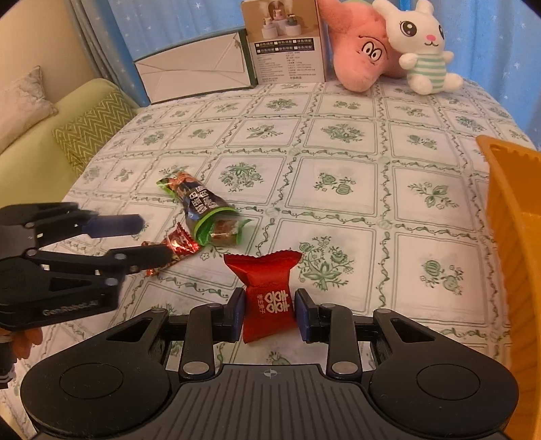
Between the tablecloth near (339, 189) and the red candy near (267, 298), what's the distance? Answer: About 14.4cm.
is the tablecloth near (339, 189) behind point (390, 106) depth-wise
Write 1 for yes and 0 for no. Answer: 0
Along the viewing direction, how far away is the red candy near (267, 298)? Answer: About 12.5cm.
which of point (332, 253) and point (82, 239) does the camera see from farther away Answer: Point (82, 239).
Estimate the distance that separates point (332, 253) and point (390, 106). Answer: About 26.8cm.
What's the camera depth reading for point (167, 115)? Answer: About 44.4cm.
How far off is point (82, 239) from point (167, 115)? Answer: About 29.6cm.
